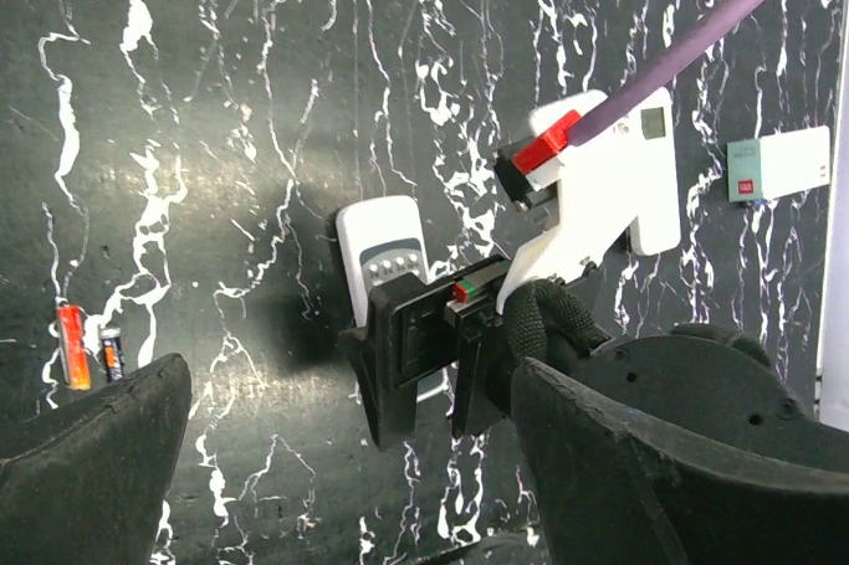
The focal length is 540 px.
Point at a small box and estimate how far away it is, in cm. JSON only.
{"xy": [780, 162], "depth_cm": 49.1}
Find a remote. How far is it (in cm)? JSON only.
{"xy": [380, 229], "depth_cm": 33.1}
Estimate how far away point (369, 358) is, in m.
0.276
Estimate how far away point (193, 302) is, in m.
0.300
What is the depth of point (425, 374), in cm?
23.8
